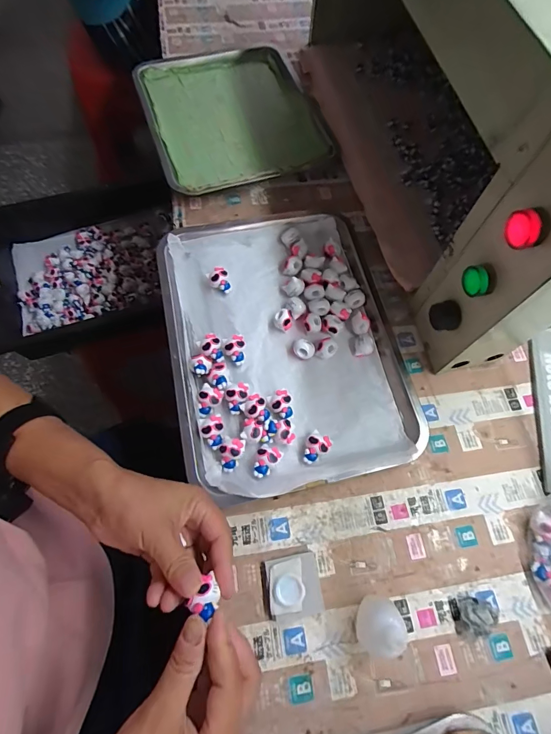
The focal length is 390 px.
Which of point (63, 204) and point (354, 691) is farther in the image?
point (63, 204)

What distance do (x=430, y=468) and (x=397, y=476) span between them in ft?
0.12

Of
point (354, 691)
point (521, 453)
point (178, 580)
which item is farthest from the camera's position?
point (521, 453)

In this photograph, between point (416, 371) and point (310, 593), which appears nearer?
point (310, 593)

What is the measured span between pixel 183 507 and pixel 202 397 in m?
0.13

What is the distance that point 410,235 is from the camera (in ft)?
1.73

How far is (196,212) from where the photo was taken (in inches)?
21.57

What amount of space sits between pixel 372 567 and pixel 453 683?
115 mm

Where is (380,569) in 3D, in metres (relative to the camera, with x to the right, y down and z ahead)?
(0.104, 0.200, 0.385)

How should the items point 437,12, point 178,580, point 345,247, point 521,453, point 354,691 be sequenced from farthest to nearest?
point 437,12, point 345,247, point 521,453, point 354,691, point 178,580

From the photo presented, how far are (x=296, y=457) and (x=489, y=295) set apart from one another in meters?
0.25

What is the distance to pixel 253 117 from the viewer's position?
61.9cm

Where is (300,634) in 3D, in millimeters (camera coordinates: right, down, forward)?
(23, 248, 363)

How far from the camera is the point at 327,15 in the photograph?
69.2 centimetres

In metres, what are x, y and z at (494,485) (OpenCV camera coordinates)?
(0.237, 0.128, 0.418)

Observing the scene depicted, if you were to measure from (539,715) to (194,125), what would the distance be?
833 millimetres

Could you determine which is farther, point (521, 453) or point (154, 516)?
point (521, 453)

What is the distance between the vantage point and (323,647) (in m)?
0.36

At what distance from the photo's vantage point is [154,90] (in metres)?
0.63

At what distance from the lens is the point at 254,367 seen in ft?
1.49

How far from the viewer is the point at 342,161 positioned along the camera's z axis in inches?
22.49

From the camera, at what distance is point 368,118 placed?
0.64 m

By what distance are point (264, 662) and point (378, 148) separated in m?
0.68
